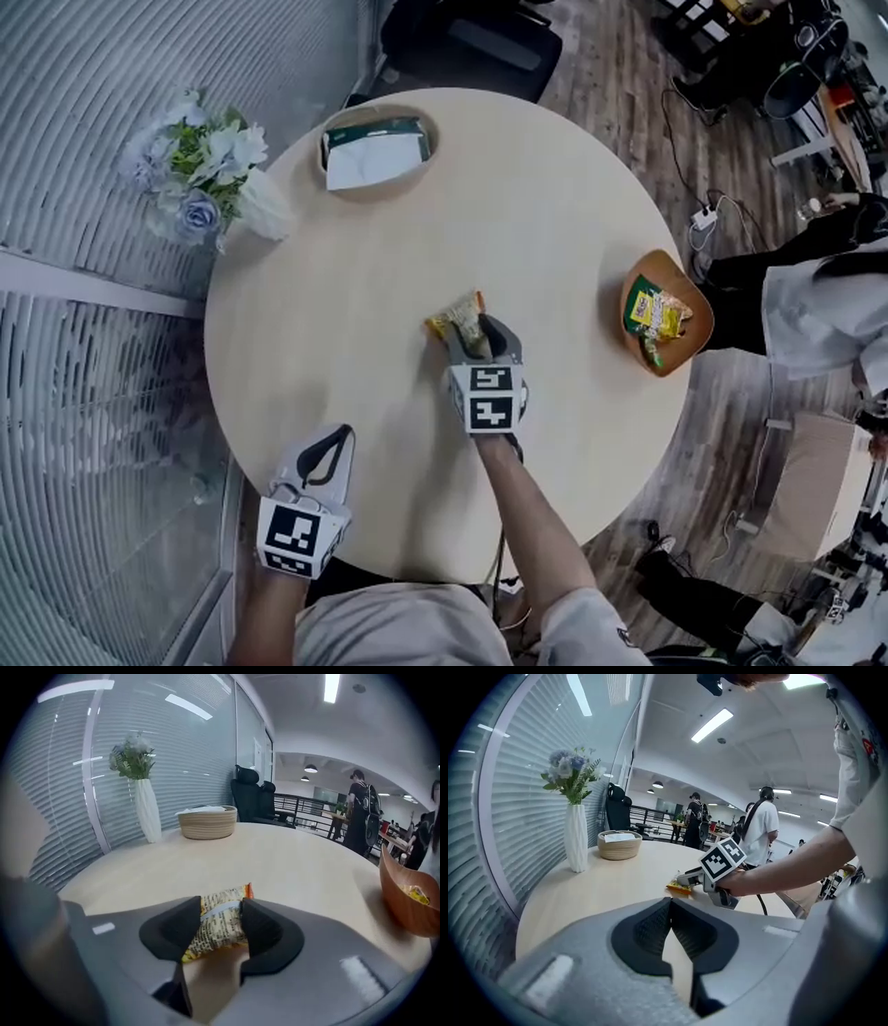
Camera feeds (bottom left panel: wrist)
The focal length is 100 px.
Query: How far away does the surface at (198,805) sit from the point where this was shot, in inches?
Result: 26.5 inches
Query: what is distance of the surface at (277,897) to the camera
I need it in inches.
Result: 5.5 inches
Query: Measure how much further back the surface at (233,837) is relative to the packet at (220,922). I need it in inches.
Result: 10.2 inches
Query: How much is the distance from the surface at (198,805) to the packet at (220,922), in inches?
Result: 27.8 inches
Query: How far away does the surface at (197,762) sit from the point where this was shot, in inches?
Result: 21.5 inches
Query: How far is the surface at (261,808) from where the picture was taken, in inches?
Result: 44.6 inches
Query: Say which is nearer to the lens: the surface at (160,771) or the surface at (283,877).
Result: the surface at (283,877)
